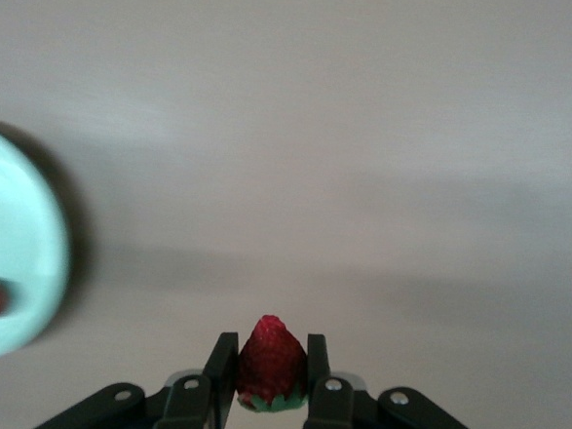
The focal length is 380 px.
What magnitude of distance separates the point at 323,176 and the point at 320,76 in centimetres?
7.4

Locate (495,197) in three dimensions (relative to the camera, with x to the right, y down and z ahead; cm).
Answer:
(16.0, -1.3, 28.3)

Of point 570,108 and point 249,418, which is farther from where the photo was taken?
point 249,418

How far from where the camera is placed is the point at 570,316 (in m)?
0.291

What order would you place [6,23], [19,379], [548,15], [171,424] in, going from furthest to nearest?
[19,379]
[6,23]
[548,15]
[171,424]

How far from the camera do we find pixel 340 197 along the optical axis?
11.51 inches

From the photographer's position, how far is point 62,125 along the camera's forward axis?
0.300 m

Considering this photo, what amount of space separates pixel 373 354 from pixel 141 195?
229 mm

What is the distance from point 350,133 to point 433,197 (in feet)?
0.264

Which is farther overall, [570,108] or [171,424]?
[570,108]

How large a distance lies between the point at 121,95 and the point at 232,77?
0.286ft

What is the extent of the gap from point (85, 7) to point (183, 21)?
7.5 centimetres

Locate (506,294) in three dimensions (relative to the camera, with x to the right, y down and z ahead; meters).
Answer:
(0.175, 0.064, 0.292)

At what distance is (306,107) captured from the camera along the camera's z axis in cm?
28.6

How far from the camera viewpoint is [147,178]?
0.301 meters

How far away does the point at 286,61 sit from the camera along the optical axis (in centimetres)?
28.2

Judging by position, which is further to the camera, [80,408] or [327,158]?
[327,158]

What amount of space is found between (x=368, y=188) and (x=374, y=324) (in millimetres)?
111

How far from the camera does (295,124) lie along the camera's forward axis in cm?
28.8

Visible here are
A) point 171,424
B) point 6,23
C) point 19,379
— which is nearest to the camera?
point 171,424

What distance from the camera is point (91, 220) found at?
1.012ft

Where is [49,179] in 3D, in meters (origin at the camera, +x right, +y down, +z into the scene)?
(-0.190, -0.028, 0.306)

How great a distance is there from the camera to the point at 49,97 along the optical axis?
0.298 meters
